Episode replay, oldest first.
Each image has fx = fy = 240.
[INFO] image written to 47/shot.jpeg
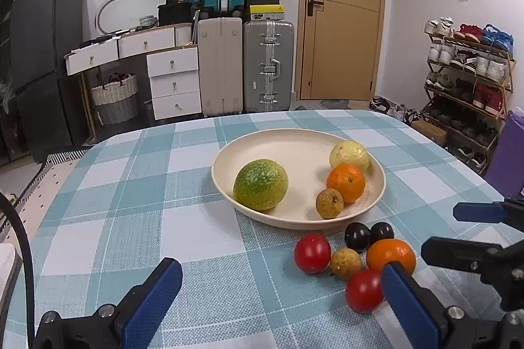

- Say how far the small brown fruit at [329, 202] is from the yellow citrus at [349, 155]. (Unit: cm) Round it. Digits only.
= 8
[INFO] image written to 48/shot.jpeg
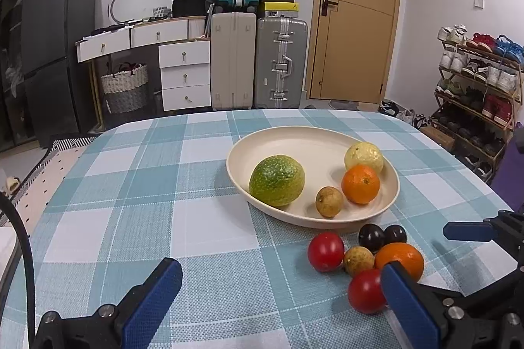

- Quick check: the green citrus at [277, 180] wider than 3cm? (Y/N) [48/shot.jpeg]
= Y
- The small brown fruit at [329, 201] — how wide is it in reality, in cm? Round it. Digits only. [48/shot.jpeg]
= 3
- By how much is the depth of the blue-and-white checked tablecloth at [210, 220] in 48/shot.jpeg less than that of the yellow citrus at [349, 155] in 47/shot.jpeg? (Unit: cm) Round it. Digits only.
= 5
